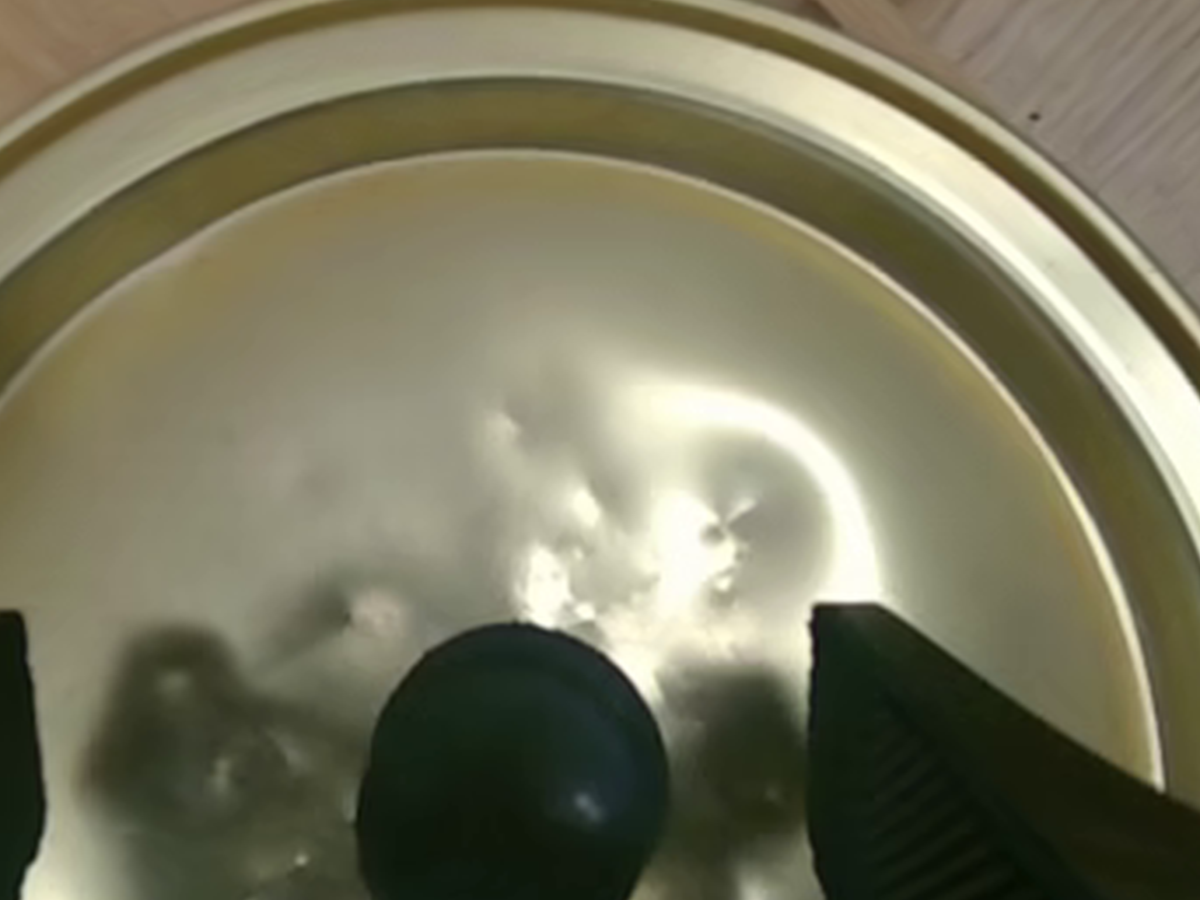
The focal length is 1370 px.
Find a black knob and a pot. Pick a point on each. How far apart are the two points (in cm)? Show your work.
Black knob: at (519, 775), depth ≈ 10.4 cm
Pot: at (393, 313), depth ≈ 14.5 cm
Gap in the image plane ≈ 3.9 cm
Depth gap = 14.5 − 10.4 = 4.1 cm
Total distance = √(gap in the image plane² + depth gap²) = √(3.9² + 4.1²) = 5.7 cm
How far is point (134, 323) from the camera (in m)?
0.145
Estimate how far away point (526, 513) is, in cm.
13.7
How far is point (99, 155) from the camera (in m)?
0.143
